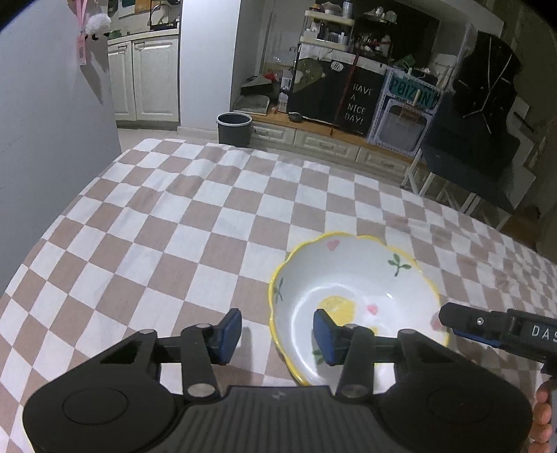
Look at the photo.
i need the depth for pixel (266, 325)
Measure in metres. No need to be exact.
around 0.2 metres

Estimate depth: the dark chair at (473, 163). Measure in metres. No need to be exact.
around 1.5 metres

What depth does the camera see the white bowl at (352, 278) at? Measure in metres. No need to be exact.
around 0.2 metres

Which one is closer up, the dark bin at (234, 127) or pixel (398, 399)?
pixel (398, 399)

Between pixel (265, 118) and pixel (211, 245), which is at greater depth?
pixel (265, 118)

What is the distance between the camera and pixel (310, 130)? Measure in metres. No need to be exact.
around 1.7 metres

